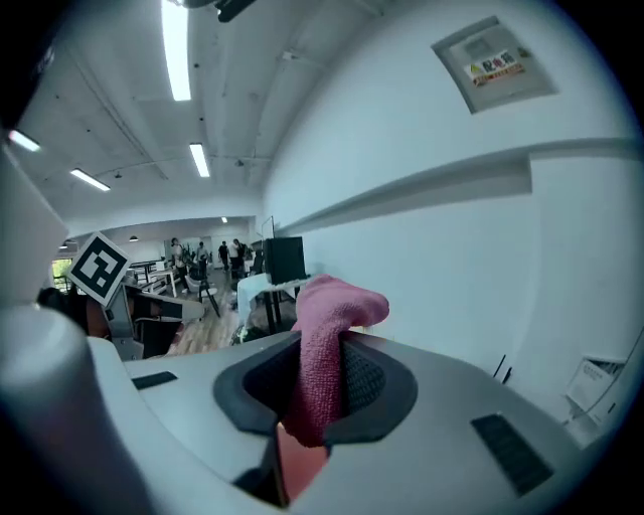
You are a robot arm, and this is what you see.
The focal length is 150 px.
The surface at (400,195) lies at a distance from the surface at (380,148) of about 0.34 m.
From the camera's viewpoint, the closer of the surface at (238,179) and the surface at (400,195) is the surface at (400,195).
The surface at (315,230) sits 1.95 m from the camera.
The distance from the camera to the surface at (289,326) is 2.02 m.
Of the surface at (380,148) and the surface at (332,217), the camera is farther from the surface at (332,217).
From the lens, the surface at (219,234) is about 4.53 m away.
